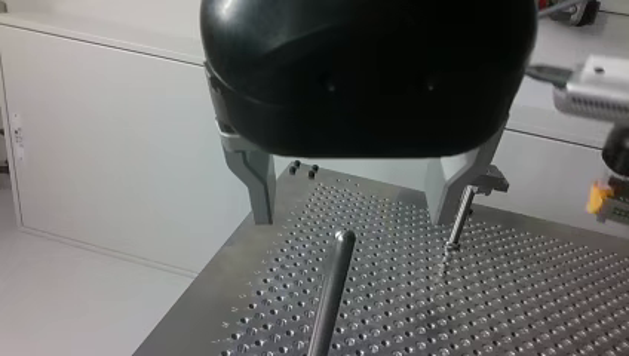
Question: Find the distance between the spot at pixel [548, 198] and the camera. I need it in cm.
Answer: That's 112.3 centimeters.

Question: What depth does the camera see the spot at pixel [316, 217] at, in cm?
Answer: Looks like 57.2 centimeters.

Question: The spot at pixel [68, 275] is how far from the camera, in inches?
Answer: Approximately 54.4 inches.

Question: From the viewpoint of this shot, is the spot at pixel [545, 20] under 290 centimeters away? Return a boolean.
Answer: True

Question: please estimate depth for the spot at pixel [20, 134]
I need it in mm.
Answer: It's about 1377 millimeters away.

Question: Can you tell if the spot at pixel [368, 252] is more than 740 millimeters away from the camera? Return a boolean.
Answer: False

